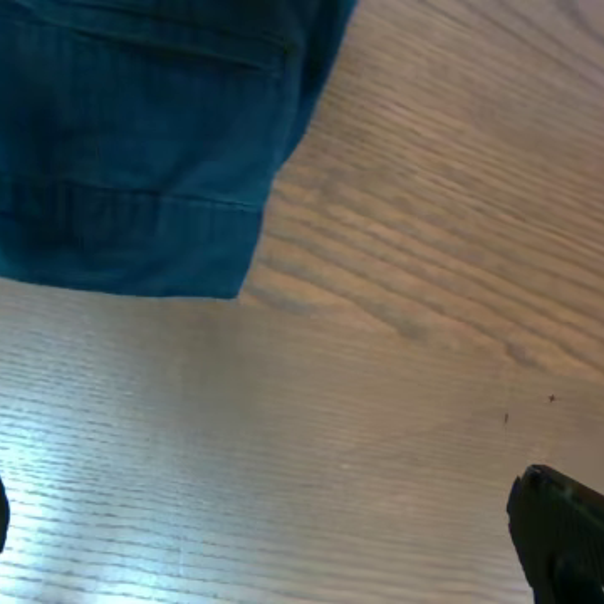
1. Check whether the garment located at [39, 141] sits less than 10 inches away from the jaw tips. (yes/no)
Yes
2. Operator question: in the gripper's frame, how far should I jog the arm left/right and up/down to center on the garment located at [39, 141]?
Left 3.0 inches and up 1.6 inches
